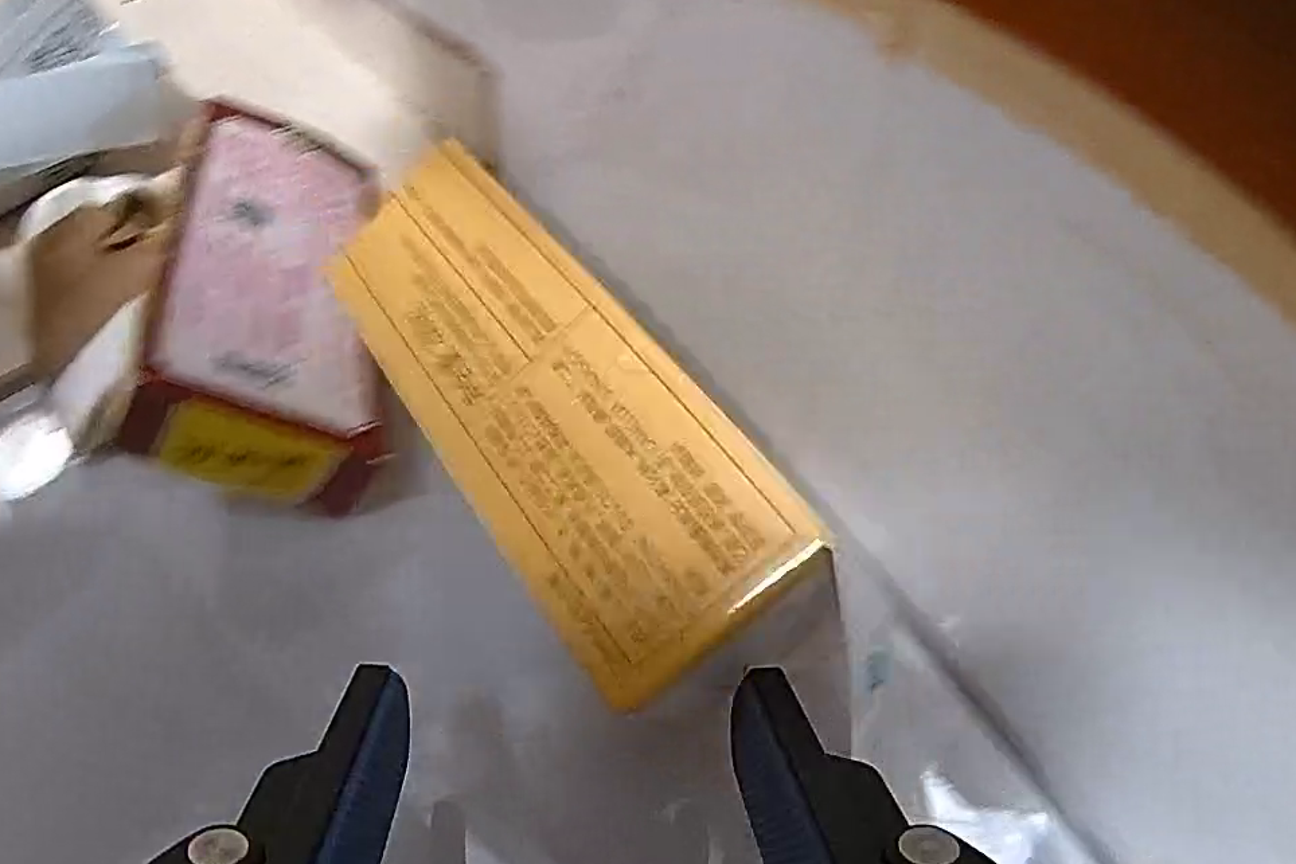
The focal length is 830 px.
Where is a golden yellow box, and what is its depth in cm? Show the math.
Location: (644, 522)
Edge pixels: (462, 489), (650, 338)
Apparent span = sqrt((650 - 462)^2 + (489 - 338)^2) = 241 px
True span: about 3.4 cm
Depth = focal length * true span / apparent span = 830 * 3.4 / 241 = 11.7 cm
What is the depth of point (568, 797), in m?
0.14
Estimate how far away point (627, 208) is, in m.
0.19
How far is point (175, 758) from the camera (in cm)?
13.7
